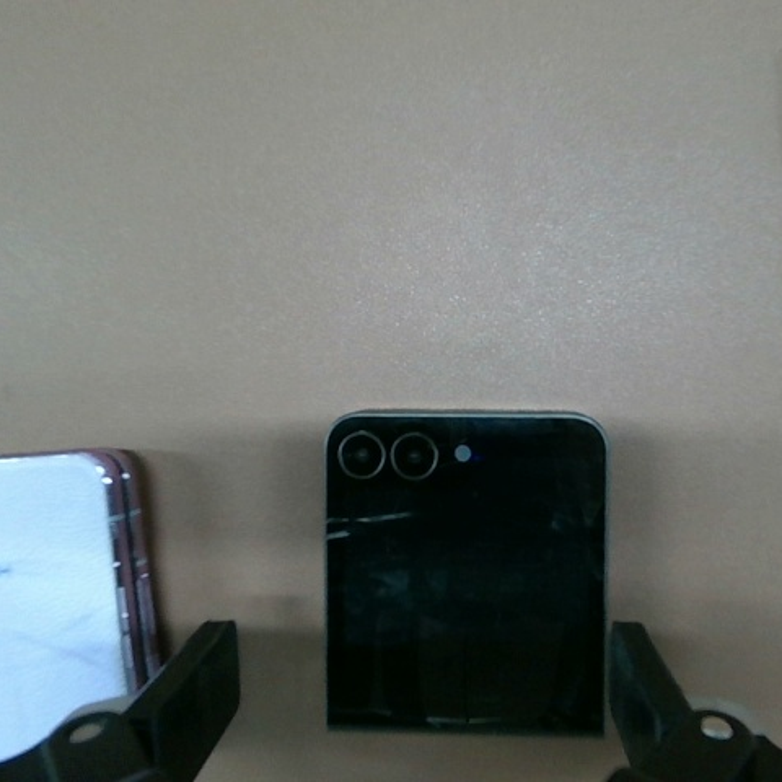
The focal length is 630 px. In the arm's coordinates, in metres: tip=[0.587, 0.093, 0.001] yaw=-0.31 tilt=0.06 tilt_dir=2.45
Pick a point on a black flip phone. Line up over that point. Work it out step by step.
Black flip phone: pixel (466, 572)
Going straight down, the gripper lands at: (424, 636)
Gap right in the image ≈ 0.011 m
Gap up in the image ≈ 0.018 m
Image right, in the arm's axes = (cos(yaw), sin(yaw)) = (cos(-0.31), sin(-0.31)) = (0.952, -0.305)
Image up, in the arm's axes = (-sin(yaw), cos(yaw)) = (0.305, 0.952)
Move = gap right * image right + gap up * image up = 0.011 * (0.952, -0.305) + 0.018 * (0.305, 0.952) = (0.016, 0.014) m
Goal = tip + move = (0.587, 0.093) + (0.016, 0.014) = (0.603, 0.107) m
Length of the move = sqrt(0.016^2 + 0.014^2) = 0.021 m
Lined up already (within 0.02 m)? 0.021 >= 0.02, so no
